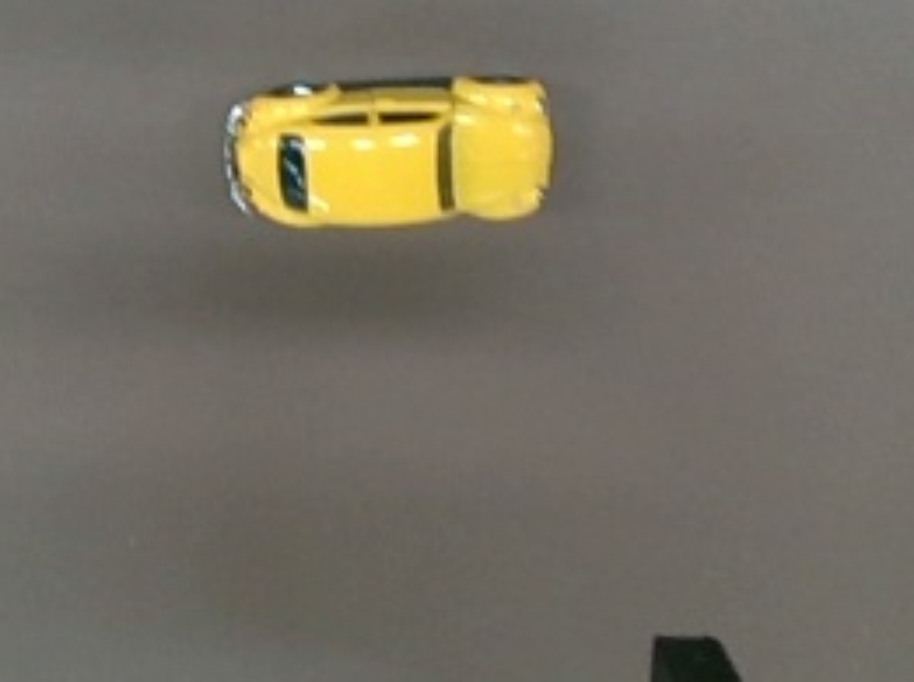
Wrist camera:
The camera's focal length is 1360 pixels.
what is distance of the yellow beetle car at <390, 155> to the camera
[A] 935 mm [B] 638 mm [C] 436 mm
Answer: [C]
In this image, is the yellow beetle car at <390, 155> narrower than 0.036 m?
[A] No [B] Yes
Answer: [A]
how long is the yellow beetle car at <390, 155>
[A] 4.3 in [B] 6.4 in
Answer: [A]
